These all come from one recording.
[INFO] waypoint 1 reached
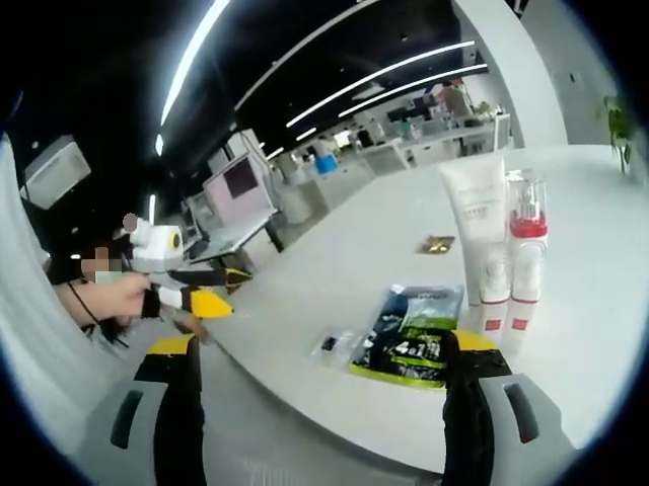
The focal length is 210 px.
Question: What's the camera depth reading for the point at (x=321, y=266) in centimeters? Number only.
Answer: 52.6

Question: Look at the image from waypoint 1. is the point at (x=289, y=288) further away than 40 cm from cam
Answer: Yes

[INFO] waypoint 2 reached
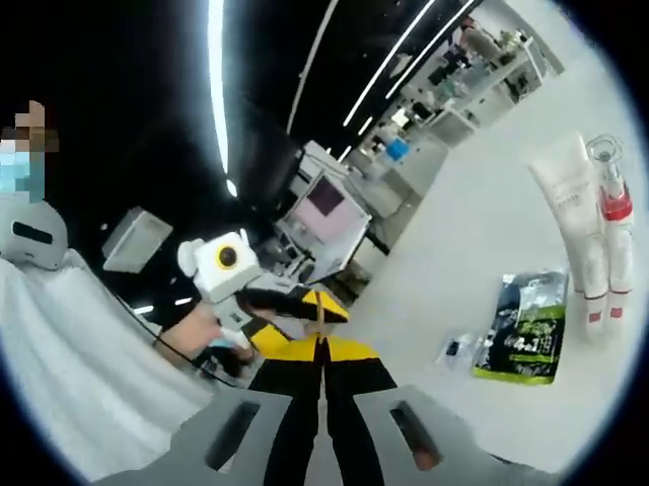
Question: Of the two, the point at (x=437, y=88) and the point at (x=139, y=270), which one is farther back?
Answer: point at (x=437, y=88)

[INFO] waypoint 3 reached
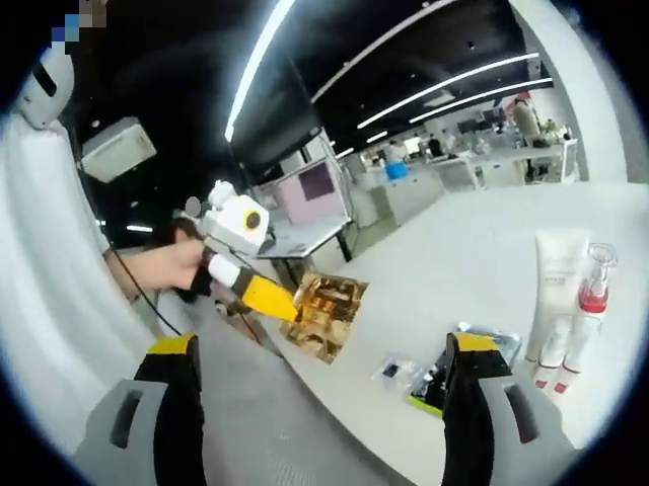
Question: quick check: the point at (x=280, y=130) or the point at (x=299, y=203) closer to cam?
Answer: point at (x=280, y=130)

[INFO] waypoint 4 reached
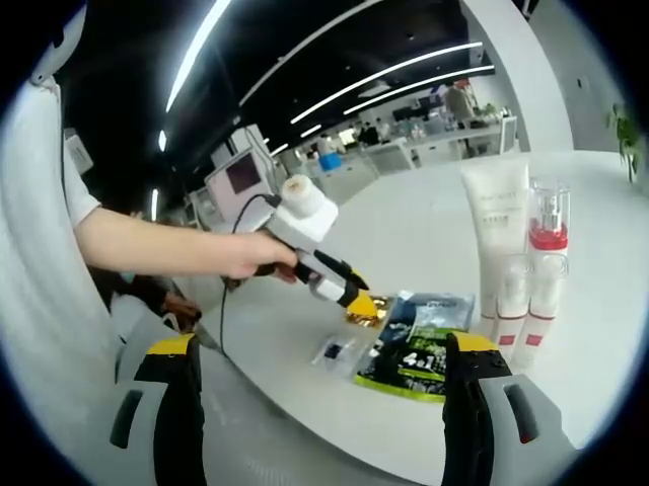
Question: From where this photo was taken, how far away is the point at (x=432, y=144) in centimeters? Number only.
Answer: 196.5

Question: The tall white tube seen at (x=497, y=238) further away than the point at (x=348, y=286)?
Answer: No

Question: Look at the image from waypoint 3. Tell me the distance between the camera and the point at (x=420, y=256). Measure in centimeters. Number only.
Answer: 57.4

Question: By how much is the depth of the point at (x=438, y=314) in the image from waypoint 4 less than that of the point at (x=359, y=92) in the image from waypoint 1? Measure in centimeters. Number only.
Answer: 364.7

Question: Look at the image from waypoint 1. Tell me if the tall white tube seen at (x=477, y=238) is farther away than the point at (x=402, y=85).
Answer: No

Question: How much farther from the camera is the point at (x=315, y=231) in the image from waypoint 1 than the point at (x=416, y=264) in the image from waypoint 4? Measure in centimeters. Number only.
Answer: 44.3

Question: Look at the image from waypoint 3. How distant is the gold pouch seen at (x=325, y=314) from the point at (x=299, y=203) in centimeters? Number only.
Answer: 78.4

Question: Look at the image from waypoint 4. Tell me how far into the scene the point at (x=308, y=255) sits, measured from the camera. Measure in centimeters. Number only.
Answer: 25.8

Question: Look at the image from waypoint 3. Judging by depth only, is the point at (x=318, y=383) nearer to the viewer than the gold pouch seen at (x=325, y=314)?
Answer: No

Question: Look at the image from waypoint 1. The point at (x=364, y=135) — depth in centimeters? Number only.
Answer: 446.7

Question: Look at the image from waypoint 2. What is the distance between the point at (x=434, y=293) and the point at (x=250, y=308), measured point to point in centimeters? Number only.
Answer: 34.2

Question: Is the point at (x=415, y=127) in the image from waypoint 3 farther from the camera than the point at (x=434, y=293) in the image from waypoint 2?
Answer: Yes

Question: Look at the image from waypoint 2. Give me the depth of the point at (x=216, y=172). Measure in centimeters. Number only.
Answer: 290.3

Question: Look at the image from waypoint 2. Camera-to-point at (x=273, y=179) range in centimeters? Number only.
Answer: 76.9

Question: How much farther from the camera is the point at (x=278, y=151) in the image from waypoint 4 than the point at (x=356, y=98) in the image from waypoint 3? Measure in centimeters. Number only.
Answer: 129.1

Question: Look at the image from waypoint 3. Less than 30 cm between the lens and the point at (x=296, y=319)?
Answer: Yes

